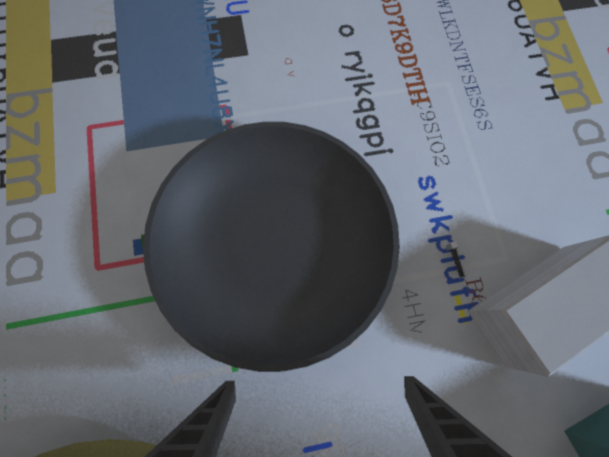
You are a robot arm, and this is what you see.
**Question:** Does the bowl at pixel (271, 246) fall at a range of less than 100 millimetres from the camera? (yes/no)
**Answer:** No

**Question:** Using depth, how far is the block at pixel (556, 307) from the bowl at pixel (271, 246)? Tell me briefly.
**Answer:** approx 137 millimetres

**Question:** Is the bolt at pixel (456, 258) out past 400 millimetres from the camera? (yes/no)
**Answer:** No

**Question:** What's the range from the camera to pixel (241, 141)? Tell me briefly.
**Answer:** Estimated at 194 millimetres.

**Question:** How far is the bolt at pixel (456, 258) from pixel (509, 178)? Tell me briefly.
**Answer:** approx 62 millimetres

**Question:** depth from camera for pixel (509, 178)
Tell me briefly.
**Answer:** Roughly 215 millimetres.

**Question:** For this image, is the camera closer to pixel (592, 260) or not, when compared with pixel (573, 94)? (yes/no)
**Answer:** Yes

